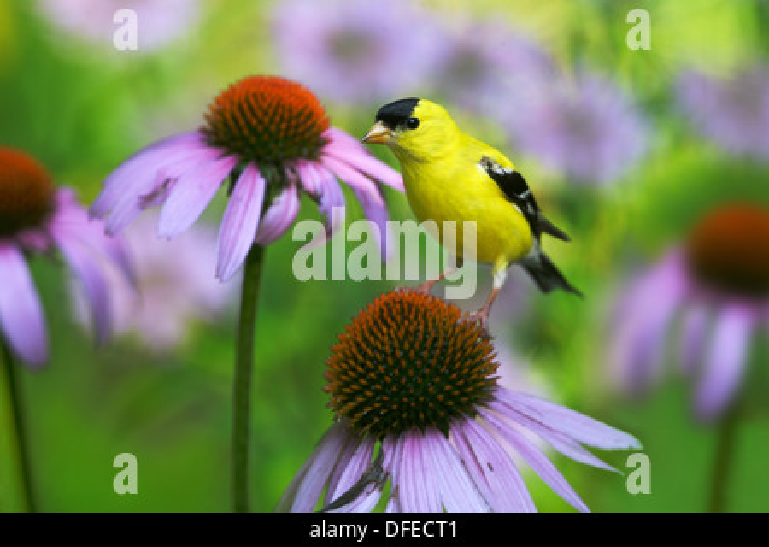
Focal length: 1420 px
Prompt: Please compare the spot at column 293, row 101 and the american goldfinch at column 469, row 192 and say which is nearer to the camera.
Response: The american goldfinch at column 469, row 192.

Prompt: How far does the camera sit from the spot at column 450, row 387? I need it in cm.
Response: 56.8 cm.

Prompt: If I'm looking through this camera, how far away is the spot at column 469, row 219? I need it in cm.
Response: 55.0 cm.

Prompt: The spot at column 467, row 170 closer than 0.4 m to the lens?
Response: No.

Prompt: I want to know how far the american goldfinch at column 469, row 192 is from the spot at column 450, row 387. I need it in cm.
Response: 8.0 cm.

